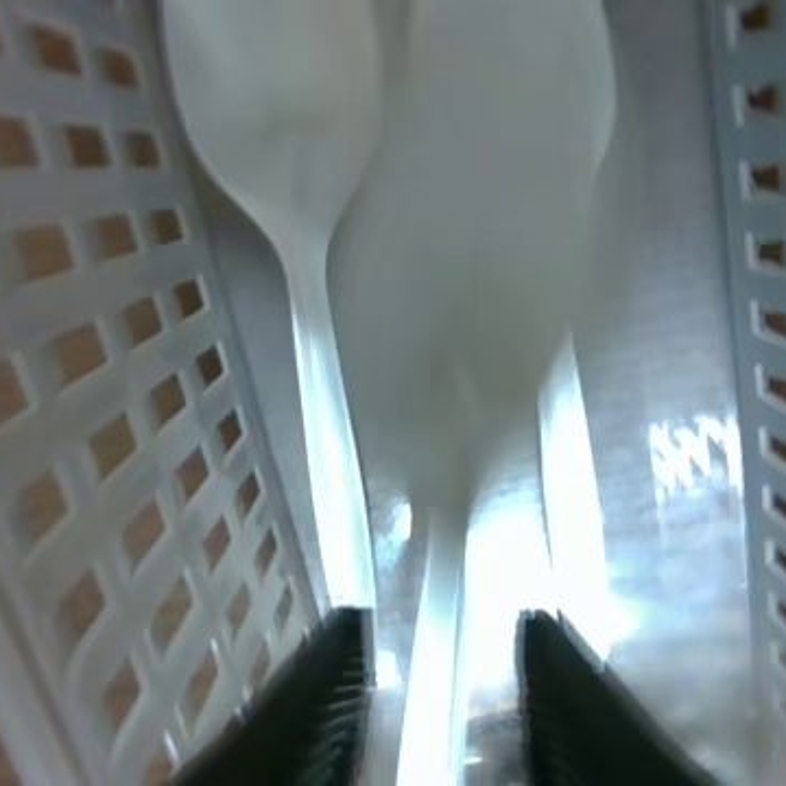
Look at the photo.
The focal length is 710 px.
Is 20 cm more than the distance from the fingertips to the white spoon near [271, 57]? Answer yes or no. -> Yes
